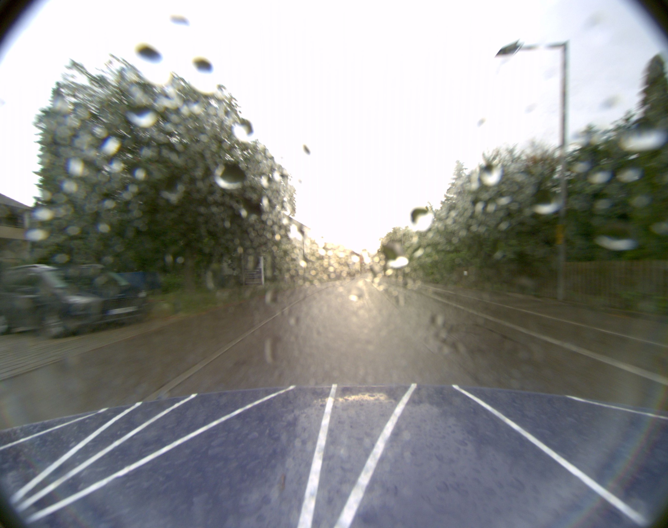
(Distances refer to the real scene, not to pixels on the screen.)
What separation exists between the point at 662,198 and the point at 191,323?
1194 centimetres

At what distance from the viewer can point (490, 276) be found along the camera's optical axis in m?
11.5

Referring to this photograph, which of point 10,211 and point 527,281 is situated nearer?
point 527,281

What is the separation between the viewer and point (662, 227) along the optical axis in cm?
522

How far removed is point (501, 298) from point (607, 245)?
14.4 feet

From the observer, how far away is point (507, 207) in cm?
805

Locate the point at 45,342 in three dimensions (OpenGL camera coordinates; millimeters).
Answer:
(-6145, -1605, -4976)

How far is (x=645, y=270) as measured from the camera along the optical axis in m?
5.32

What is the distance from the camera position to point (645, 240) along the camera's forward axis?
17.9 feet

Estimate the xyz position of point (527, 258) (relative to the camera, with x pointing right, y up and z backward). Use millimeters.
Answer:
(6433, 277, -7836)

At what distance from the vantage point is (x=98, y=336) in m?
5.55

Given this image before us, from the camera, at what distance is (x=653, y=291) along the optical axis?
17.2ft

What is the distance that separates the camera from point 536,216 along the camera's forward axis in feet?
24.3

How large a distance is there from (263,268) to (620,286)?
628 inches

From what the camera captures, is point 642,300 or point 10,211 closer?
point 642,300

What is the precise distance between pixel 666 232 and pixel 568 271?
2.25 m

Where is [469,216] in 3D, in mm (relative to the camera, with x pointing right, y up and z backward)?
(5656, 2105, -9905)

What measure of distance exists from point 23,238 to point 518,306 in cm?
3665

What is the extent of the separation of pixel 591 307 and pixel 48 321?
13.2 meters

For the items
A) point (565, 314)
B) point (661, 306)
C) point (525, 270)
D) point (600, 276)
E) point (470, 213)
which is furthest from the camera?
point (470, 213)

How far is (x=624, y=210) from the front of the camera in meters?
6.37

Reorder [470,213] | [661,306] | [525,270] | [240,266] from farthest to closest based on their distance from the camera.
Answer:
1. [240,266]
2. [470,213]
3. [525,270]
4. [661,306]

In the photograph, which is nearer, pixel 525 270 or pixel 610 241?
pixel 610 241
